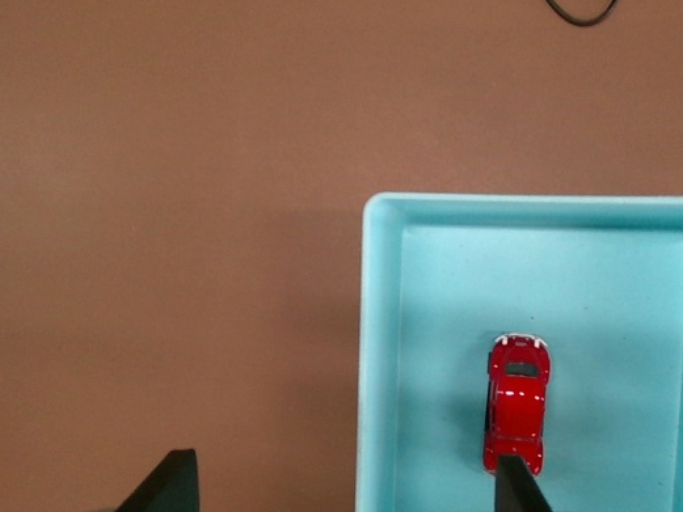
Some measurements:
I'm teleoperating. How do I nudge the gripper in its own frame to get to the blue box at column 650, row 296? I need it in cm. A rough figure will do. Answer in JSON. Count right and down and forward as positive.
Answer:
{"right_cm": 22, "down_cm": -2, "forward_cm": 22}
How far do I need to slide sideways to line up with the toy at column 519, row 359? I need it in cm. A rough figure will do. Answer in JSON. Count right as positive.
Answer:
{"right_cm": 11}
